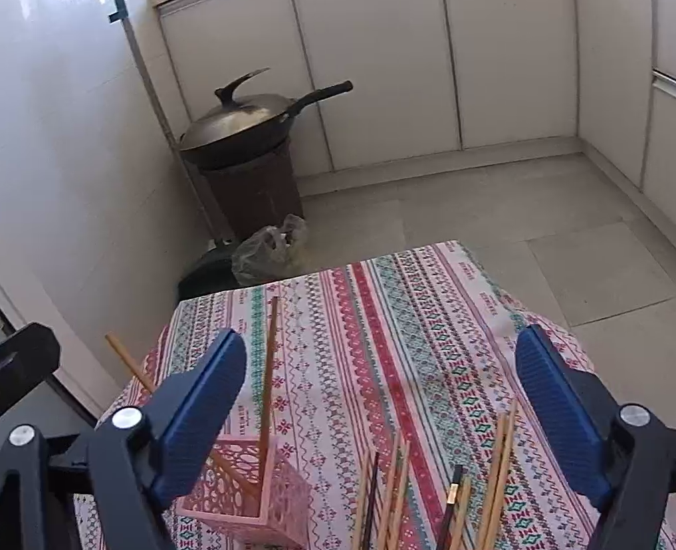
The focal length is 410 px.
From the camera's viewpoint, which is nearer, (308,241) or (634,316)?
(634,316)

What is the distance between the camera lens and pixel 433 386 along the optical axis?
40.7 cm

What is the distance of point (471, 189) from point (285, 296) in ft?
2.652

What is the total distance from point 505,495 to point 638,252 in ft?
2.582

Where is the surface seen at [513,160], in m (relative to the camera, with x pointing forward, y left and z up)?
(1.187, -0.559, 0.360)

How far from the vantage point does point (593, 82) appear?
0.899 metres

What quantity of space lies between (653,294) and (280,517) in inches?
32.94

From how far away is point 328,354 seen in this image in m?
0.476

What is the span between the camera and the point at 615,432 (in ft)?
0.222

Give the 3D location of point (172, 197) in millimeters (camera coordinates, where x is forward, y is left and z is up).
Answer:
(1026, 449, 195)

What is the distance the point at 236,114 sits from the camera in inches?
35.03

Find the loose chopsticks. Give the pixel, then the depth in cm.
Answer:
(395, 522), 30.9 cm

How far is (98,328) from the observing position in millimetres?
684

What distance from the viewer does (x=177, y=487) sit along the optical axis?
7.5 centimetres

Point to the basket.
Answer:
(256, 498)

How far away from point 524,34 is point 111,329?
126.4 centimetres

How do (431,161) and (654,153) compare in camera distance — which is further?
(431,161)

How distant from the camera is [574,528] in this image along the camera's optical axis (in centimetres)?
25.4

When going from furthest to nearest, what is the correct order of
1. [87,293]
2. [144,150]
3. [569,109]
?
1. [569,109]
2. [144,150]
3. [87,293]
